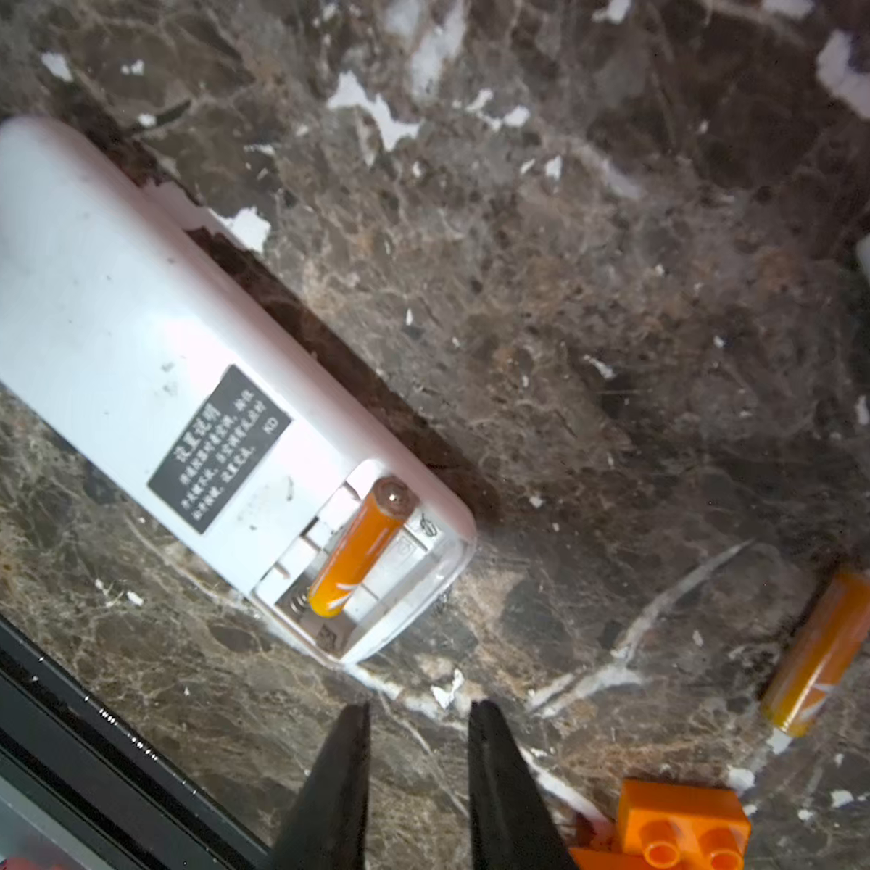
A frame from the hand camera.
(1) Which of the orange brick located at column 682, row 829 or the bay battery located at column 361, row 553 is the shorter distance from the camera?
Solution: Looks like the bay battery.
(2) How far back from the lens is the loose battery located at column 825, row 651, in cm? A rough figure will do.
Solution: Looks like 12cm.
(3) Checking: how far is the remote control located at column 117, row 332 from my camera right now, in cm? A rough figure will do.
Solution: Roughly 11cm.
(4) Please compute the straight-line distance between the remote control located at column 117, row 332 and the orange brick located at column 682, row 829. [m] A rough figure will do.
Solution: About 0.19m apart.
